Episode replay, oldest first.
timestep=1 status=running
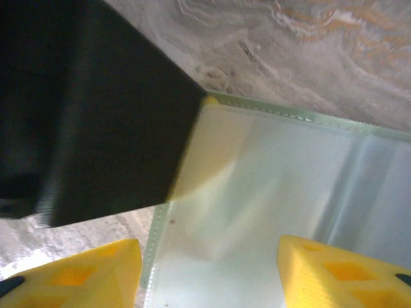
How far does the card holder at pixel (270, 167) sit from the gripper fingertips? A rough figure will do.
4 cm

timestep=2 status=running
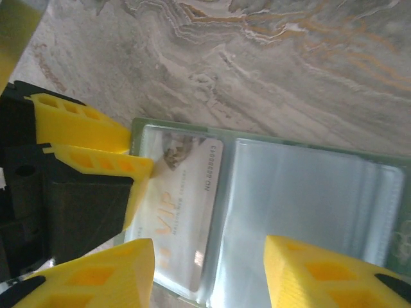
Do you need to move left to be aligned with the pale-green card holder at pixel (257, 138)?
no

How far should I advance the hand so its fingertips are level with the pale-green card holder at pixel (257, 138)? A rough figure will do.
5 cm

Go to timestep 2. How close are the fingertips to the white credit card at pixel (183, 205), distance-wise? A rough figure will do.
6 cm

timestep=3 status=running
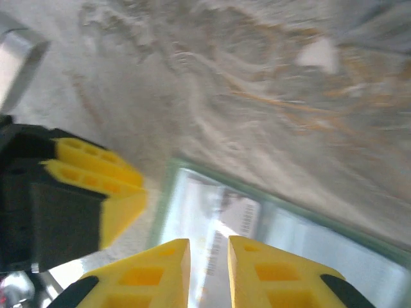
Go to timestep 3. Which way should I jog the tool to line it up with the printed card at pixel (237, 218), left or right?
right

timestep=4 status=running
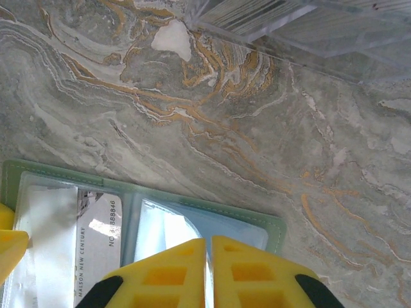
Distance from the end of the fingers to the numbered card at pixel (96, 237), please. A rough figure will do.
7 cm

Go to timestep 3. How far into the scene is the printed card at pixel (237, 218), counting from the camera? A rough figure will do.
17 cm

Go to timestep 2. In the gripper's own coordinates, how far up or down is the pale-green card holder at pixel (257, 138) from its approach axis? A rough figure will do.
up: 2 cm

